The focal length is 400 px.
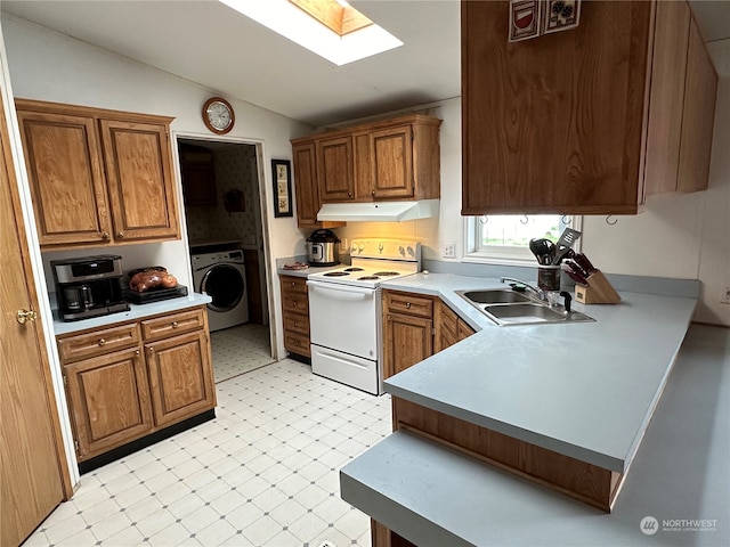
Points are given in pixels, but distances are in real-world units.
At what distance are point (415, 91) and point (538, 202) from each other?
2135 mm

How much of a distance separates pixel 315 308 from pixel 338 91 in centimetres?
176

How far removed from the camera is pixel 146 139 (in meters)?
2.53

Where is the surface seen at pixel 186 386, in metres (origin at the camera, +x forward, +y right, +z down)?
(2.69, -1.20, 0.76)

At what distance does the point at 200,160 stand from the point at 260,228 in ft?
4.15

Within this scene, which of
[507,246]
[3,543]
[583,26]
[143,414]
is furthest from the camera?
[507,246]

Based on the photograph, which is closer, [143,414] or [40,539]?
[40,539]

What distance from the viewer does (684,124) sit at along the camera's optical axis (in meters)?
1.41

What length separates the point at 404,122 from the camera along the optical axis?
2980 mm

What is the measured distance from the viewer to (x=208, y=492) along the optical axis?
2.13m

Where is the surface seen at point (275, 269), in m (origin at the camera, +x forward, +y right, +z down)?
(3.82, -0.85, -0.04)

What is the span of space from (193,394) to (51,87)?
2.10 metres

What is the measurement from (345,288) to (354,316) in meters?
0.23

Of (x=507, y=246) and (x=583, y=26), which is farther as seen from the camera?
(x=507, y=246)

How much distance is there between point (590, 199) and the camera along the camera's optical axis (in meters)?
1.09

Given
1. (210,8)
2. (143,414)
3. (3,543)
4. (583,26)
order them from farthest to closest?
1. (143,414)
2. (210,8)
3. (3,543)
4. (583,26)

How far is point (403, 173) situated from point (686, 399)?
2226mm

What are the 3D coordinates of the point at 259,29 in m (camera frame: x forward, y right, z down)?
(2.28, -0.60, -1.39)

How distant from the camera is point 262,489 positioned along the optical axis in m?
2.14

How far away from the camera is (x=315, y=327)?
3.51 metres

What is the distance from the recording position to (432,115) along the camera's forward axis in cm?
316

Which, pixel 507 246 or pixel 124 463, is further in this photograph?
pixel 507 246

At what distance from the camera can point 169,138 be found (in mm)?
2645
